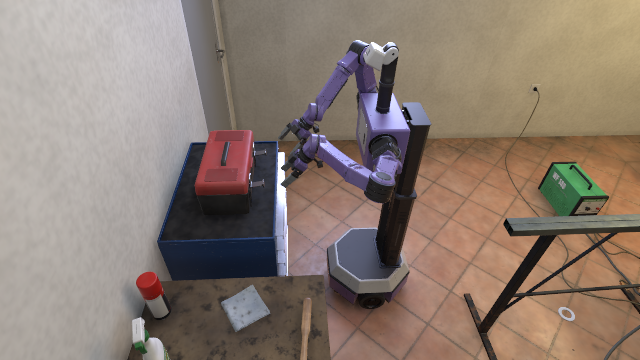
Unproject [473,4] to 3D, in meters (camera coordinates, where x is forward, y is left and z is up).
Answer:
(2.937, -1.218, 1.392)

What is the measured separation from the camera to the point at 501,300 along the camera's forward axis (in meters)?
1.975

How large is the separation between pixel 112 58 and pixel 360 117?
1052 mm

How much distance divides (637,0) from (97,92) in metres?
3.940

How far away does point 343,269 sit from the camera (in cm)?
224.1

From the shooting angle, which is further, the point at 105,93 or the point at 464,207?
the point at 464,207

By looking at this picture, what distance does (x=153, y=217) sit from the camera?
1.432m

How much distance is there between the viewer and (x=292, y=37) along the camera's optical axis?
3014 millimetres

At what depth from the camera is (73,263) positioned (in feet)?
3.002

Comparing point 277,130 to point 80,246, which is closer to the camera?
point 80,246

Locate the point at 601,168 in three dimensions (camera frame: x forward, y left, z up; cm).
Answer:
(346.1, -263.1, 10.8)

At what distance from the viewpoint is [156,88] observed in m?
1.497

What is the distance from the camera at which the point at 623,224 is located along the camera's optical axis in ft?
5.232

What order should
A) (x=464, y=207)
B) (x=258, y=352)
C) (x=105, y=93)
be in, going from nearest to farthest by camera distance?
(x=105, y=93), (x=258, y=352), (x=464, y=207)

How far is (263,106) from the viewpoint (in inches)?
134.17

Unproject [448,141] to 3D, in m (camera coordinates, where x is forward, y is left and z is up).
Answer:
(3.738, -1.297, 0.389)

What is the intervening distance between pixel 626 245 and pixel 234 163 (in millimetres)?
2955

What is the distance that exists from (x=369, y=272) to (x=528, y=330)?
3.359ft

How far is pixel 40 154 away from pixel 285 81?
2604 millimetres

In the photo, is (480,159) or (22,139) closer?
(22,139)

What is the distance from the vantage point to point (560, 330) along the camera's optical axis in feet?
7.349

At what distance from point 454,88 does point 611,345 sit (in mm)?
2249

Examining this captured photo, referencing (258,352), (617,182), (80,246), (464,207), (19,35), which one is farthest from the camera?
(617,182)
